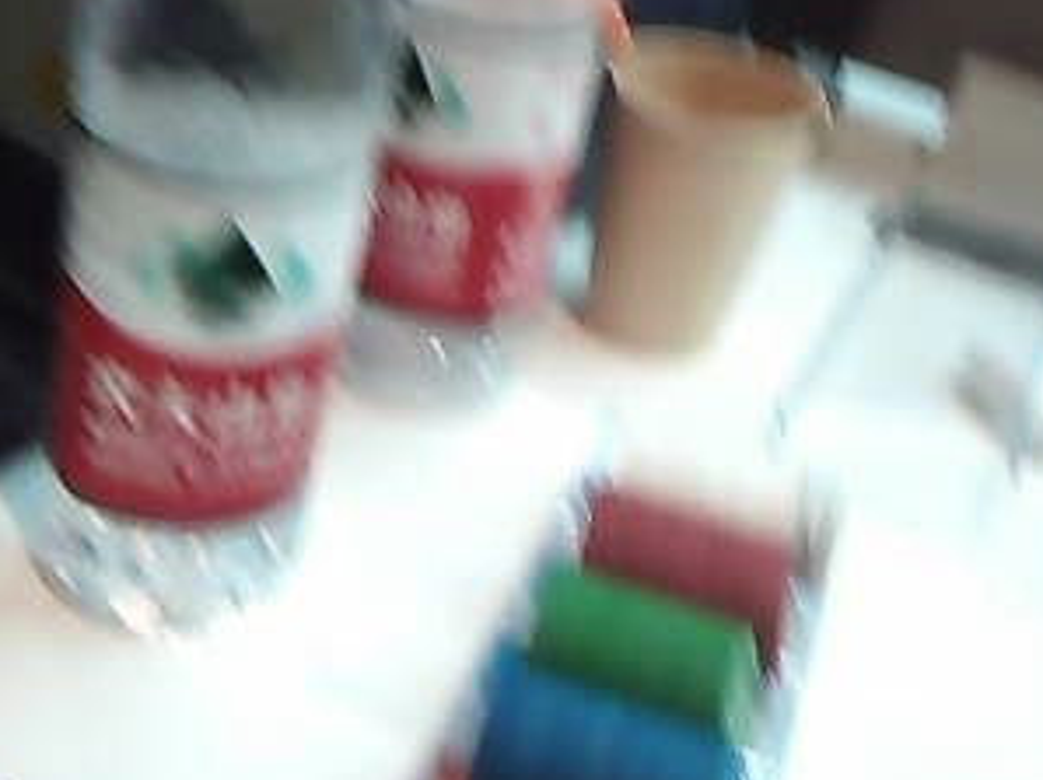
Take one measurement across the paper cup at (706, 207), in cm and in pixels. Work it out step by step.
Actual span ≈ 10.6 cm
Edge pixels: (690, 349), (726, 40)
Span in pixels = √((726 - 690)² + (349 - 40)²) = 311 px
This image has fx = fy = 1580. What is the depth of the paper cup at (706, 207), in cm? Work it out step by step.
Distance from the camera = focal length × actual span / span in pixels = 1580 × 10.6 / 311 = 53.9 cm
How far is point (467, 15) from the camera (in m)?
0.418
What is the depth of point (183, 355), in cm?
33.5
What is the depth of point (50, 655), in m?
0.372
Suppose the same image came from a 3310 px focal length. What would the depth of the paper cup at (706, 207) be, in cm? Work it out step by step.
Distance from the camera = focal length × actual span / span in pixels = 3310 × 10.6 / 311 = 112.8 cm
